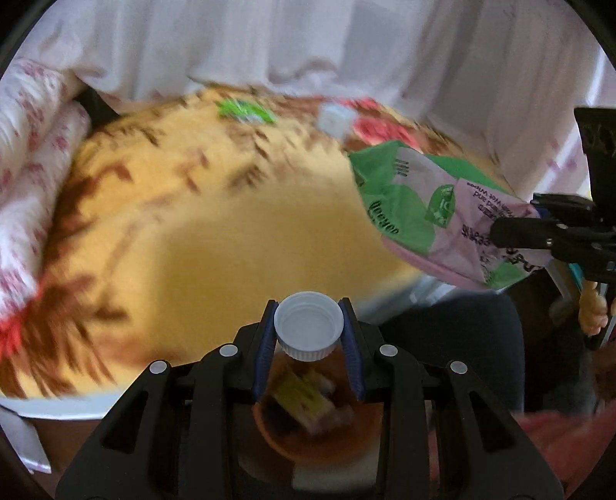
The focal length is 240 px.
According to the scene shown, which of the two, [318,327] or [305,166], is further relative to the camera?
[305,166]

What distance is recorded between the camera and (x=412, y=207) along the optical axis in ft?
0.456

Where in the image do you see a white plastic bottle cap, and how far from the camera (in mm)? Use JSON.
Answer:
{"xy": [308, 331], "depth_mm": 98}

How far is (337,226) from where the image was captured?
260 mm

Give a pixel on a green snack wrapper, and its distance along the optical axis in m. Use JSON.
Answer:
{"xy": [246, 110], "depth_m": 0.419}

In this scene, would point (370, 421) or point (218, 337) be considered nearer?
point (218, 337)

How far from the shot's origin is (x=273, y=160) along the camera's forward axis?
0.373 m

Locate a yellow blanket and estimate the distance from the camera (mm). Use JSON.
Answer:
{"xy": [231, 231], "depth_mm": 231}

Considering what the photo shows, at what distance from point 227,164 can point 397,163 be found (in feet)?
0.925

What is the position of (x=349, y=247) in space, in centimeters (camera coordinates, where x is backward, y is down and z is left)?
(-24.6, -0.3, -4.1)

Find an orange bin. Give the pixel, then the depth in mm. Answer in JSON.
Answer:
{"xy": [327, 450], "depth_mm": 327}

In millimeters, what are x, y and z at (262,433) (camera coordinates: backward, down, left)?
(-297, 301, 77)

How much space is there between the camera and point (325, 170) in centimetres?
38.2

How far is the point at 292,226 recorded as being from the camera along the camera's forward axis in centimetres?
25.0

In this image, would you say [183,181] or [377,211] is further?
[183,181]

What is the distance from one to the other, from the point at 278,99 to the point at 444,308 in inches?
27.42

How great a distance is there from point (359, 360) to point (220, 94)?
0.712m

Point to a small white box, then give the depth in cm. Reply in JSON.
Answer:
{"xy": [335, 117], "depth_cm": 43.8}

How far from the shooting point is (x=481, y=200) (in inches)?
4.33

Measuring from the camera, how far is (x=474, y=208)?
0.370ft

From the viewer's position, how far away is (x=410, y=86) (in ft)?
2.229

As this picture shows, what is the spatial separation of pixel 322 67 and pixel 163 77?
0.446 meters
